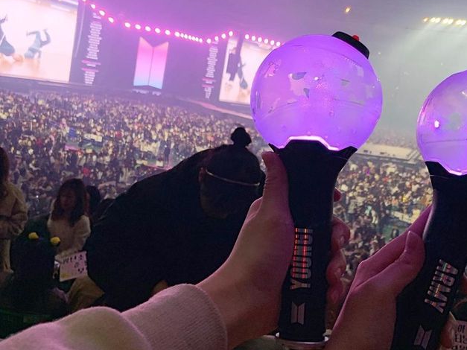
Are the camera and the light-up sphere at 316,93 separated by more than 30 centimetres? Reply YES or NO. YES
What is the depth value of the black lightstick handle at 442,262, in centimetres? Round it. Its depth is about 58 centimetres.
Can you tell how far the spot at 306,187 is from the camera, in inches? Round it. Around 24 inches.
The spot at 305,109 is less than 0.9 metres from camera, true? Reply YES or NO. YES
